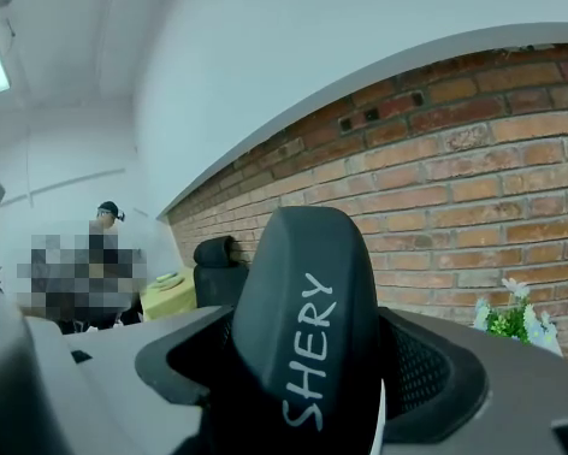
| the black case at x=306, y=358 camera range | 2.6 inches |
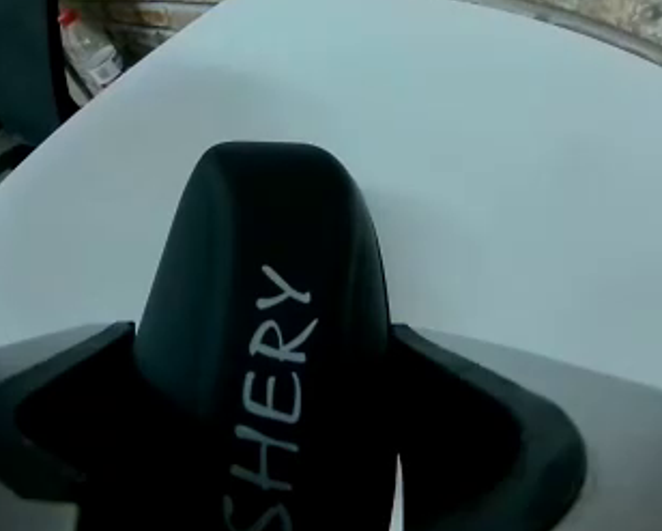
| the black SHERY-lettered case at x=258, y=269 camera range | 3.7 inches |
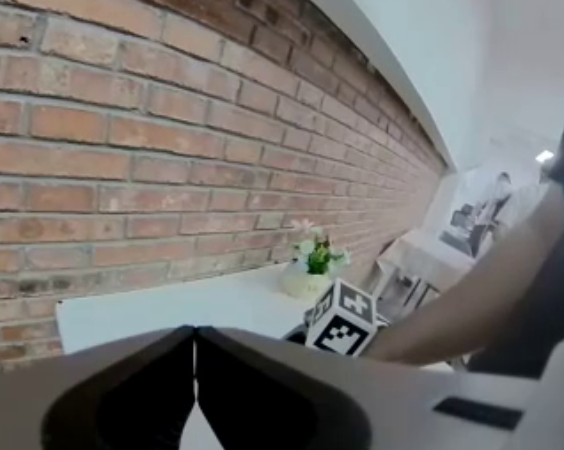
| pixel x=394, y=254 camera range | 79.2 inches |
